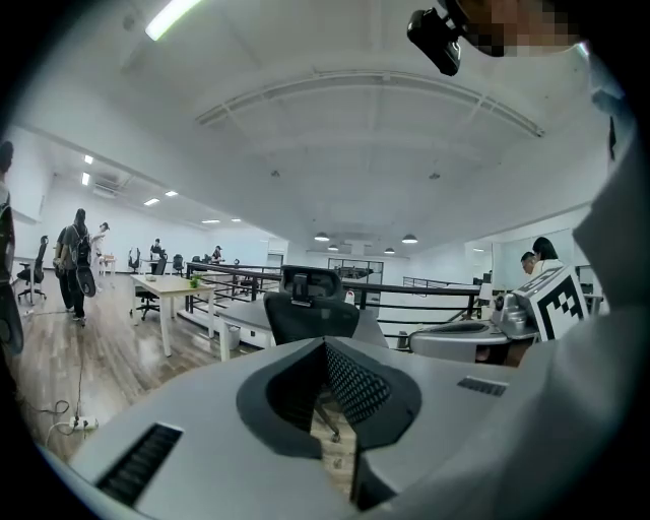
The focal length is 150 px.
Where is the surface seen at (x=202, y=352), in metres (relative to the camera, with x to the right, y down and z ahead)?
(-1.479, 1.124, 1.382)

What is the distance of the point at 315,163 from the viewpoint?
9.909 ft

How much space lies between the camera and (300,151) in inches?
107.22

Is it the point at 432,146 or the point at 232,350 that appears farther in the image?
the point at 432,146

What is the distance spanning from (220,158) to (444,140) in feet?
13.231

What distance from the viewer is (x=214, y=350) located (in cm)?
150.8

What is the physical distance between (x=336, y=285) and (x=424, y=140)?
308.2cm

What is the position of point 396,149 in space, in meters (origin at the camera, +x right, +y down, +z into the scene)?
(1.343, -2.082, 2.362)

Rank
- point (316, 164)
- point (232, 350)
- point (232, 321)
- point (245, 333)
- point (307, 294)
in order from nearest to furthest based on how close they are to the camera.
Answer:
point (307, 294) → point (232, 321) → point (232, 350) → point (245, 333) → point (316, 164)

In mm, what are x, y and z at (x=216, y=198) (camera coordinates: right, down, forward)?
(-2015, -1147, 2387)

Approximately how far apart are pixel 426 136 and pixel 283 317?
10.938ft

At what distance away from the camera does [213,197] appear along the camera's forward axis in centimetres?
232.5

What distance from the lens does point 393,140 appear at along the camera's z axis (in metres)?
2.199

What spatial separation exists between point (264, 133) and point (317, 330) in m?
3.273

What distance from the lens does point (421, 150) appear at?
7.262 feet

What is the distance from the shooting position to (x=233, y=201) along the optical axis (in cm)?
276.0

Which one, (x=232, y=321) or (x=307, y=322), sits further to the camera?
(x=232, y=321)

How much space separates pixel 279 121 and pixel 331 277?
2886 mm

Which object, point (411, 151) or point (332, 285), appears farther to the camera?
point (411, 151)

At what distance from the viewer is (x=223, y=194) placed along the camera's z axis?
250.7cm

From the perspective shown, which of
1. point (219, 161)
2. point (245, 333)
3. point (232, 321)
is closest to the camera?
point (232, 321)

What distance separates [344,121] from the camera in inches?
79.04

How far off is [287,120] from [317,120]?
1.632 feet
